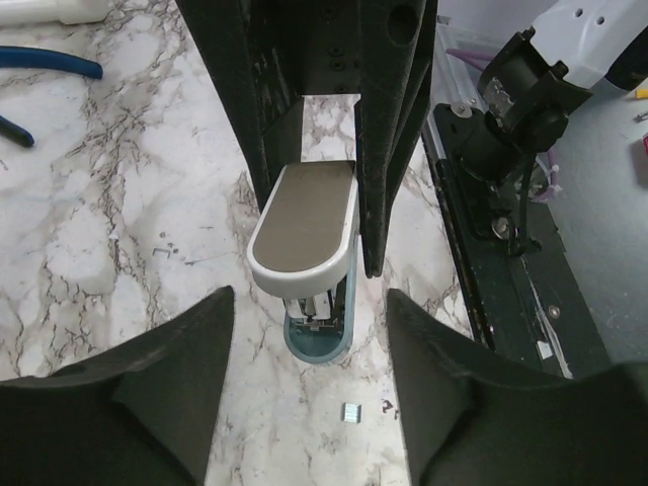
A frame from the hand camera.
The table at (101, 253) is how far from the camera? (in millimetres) 314 mm
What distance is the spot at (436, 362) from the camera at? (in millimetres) 81 mm
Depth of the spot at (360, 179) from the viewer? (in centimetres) 12.6 cm
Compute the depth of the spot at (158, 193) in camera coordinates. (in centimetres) 35.3 cm
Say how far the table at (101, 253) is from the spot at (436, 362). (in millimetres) 309 mm
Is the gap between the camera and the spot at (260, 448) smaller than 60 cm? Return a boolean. true
